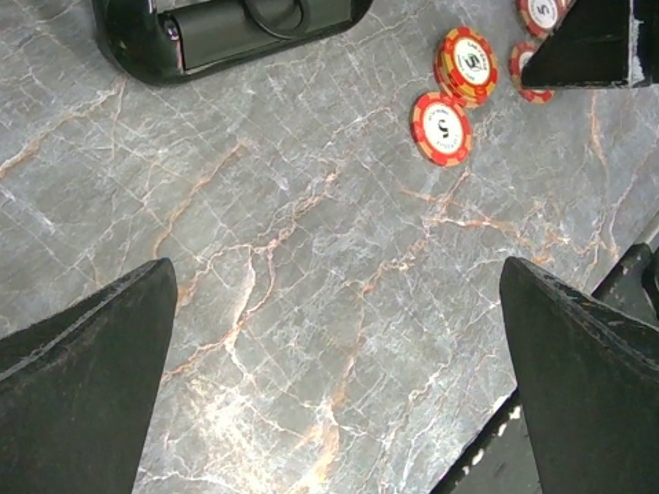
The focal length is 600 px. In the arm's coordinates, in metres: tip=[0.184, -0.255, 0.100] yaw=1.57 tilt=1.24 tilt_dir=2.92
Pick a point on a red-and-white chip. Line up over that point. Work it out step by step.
Red-and-white chip: at (443, 135)
Going straight down, the gripper lands at: (206, 309)
Offset right in the image: about 0.120 m
Offset up in the image: about 0.096 m
Image right, in the arm's axes = (cos(yaw), sin(yaw)) = (cos(1.57), sin(1.57)) = (0.001, 1.000)
Image up, in the arm's axes = (-sin(yaw), cos(yaw)) = (-1.000, 0.001)
Move = offset right * image right + offset up * image up = 0.120 * (0.001, 1.000) + 0.096 * (-1.000, 0.001) = (-0.096, 0.120) m
New position = tip + move = (0.184, -0.255) + (-0.096, 0.120) = (0.088, -0.135) m
Distance to move = sqrt((-0.096)^2 + 0.120^2) = 0.154 m
Already lined up (within 0.02 m)? 0.154 >= 0.02, so no
